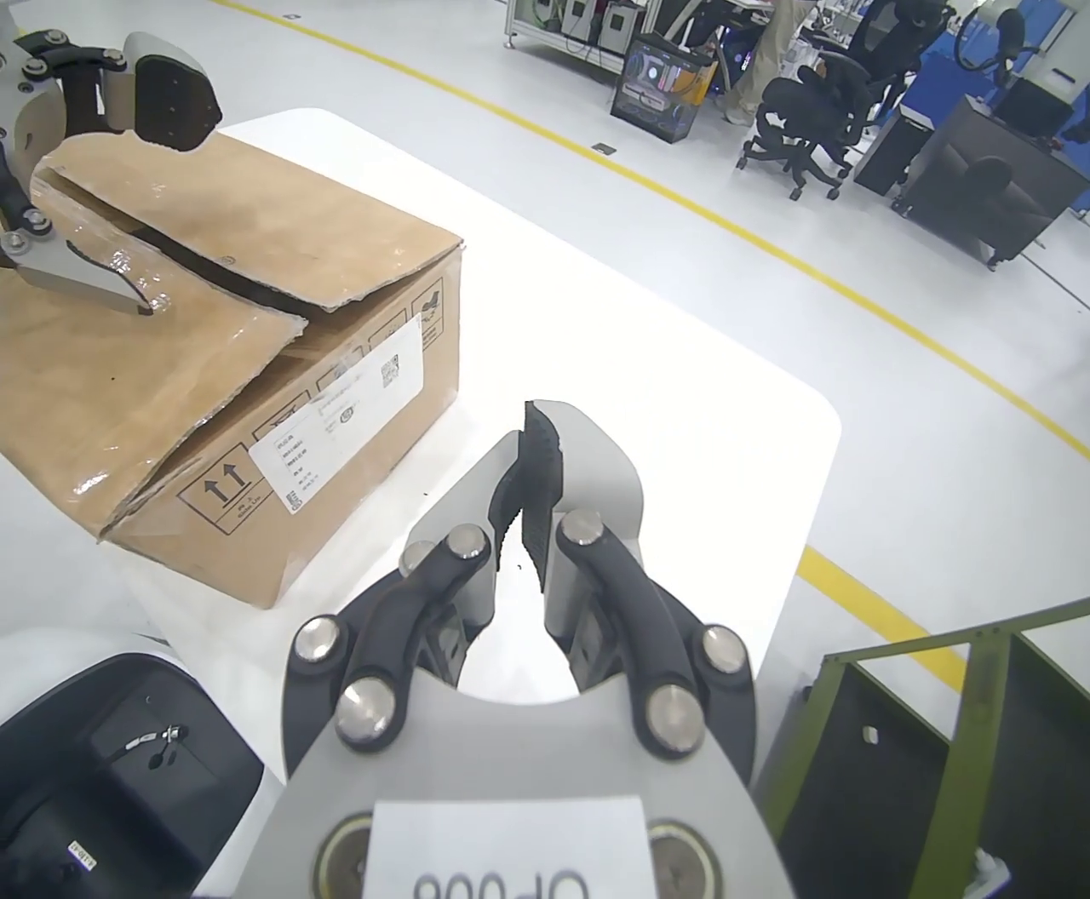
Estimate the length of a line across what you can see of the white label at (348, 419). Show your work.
True span ~ 12.5 cm
Opposite edges: (269, 483), (422, 360)
Span in the image = sqrt((422 - 269)**2 + (483 - 360)**2) = 196 px
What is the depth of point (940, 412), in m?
1.498
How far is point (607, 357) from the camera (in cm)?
45.7
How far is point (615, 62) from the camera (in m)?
2.656
